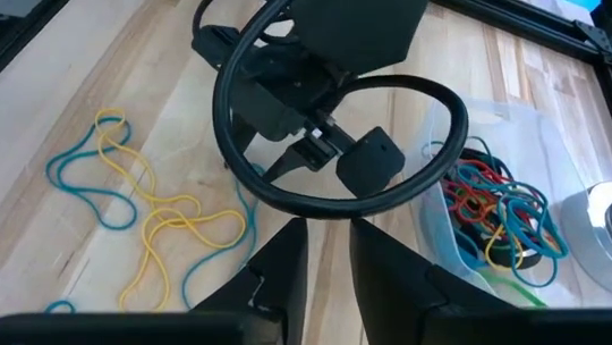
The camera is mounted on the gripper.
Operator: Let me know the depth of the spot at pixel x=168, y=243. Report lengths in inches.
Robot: 11.3 inches, roughly.
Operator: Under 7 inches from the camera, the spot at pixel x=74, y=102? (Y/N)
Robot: N.
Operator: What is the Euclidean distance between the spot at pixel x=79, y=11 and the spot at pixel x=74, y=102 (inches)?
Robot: Estimated: 4.8 inches.
